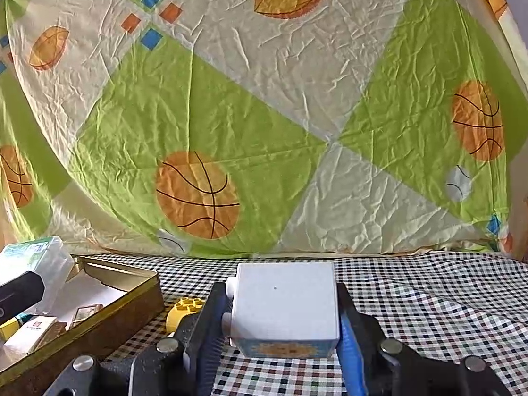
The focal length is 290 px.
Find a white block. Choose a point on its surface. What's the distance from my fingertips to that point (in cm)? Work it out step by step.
Where the fingertips would meet: at (279, 294), depth ≈ 12.9 cm
White block: at (286, 308), depth ≈ 9.5 cm
Forward = object depth − fingertip depth = 9.5 − 12.9 = -3.4 cm
Right of the fingertips ≈ 0.2 cm
Down from the fingertips ≈ -0.5 cm
Total distance = √(forward² + right² + down²) = √((-3.4)² + 0.2² + (-0.5)²) = 3.4 cm
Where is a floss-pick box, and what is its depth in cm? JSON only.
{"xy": [33, 263], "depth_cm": 13.3}
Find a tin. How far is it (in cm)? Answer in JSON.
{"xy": [123, 310], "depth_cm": 28.0}
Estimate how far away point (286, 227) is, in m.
0.50
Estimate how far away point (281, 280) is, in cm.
10.2
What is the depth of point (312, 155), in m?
0.48
